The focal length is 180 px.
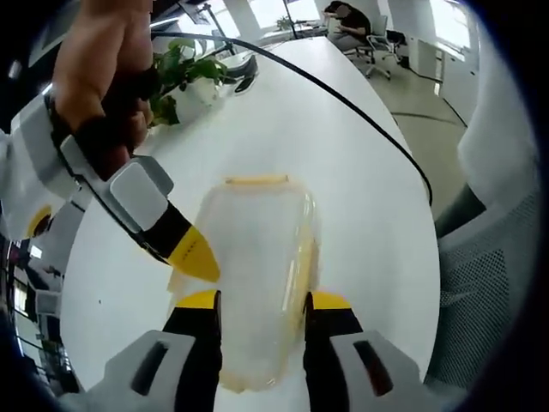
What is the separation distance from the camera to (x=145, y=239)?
0.253 ft

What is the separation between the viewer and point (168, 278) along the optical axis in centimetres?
22.5

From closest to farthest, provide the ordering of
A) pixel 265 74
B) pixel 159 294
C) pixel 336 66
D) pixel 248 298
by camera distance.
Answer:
pixel 248 298 < pixel 159 294 < pixel 336 66 < pixel 265 74

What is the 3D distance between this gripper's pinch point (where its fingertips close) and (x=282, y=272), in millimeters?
69

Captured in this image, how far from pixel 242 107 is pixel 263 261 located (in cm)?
40.1

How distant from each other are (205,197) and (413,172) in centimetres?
32.4

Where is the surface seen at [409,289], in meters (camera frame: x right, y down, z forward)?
(0.146, 0.086, 0.134)

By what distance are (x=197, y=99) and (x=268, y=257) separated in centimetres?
50.0

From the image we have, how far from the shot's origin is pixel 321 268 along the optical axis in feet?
0.590

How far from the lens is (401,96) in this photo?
1.450 metres

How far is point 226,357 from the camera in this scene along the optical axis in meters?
0.149

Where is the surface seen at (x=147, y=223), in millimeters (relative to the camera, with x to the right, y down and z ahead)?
(-56, 7, 69)

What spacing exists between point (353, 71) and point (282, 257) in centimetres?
58.5

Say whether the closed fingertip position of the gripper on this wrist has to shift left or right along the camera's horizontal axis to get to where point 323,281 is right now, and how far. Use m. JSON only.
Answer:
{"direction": "right", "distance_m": 0.058}

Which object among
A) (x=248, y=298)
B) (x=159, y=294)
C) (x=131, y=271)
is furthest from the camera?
(x=131, y=271)

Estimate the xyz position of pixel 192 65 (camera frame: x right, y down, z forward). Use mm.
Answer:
(-216, -394, 356)

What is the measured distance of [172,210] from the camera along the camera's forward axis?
0.082m

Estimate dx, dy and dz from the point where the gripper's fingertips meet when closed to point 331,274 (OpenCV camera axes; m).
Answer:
(0.066, 0.019, 0.049)

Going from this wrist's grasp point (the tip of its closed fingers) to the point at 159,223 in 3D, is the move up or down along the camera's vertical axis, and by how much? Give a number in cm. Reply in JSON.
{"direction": "up", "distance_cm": 4.3}

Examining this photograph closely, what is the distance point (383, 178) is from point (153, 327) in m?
0.397

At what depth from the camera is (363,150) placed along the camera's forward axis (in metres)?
0.242

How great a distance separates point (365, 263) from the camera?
6.56 inches

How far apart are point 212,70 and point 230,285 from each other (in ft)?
1.698

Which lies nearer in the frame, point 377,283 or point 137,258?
point 377,283

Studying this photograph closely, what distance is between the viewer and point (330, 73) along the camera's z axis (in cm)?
42.7

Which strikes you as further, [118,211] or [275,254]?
[275,254]

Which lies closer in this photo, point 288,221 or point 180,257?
point 180,257
